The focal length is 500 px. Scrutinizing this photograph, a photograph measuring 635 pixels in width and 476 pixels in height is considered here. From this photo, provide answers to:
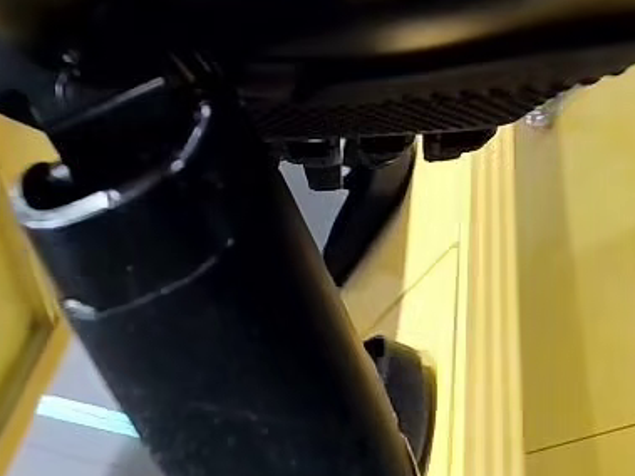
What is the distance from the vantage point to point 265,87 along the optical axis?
61 millimetres

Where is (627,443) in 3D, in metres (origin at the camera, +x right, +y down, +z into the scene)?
(0.386, 0.255, 0.611)

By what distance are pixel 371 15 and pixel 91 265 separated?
0.041m

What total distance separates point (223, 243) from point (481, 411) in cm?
33.5

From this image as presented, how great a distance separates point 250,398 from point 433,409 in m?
0.332

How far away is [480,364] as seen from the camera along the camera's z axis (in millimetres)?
364

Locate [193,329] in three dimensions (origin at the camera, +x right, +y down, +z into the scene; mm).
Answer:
(-15, 11, 61)

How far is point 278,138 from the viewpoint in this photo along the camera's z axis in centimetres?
7.7

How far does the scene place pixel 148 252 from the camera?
0.058 m

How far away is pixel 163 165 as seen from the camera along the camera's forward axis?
0.056 metres

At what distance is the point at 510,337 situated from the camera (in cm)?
38.8

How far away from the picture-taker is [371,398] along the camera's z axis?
0.074 m

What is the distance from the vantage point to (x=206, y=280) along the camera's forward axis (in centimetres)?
6.0

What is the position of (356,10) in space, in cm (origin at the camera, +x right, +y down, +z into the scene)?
(0.4, -2.3, 5.3)

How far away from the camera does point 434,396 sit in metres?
0.370

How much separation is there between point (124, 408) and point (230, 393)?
1.6 cm

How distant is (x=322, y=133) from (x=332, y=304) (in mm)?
25

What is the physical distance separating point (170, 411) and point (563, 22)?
0.065 m
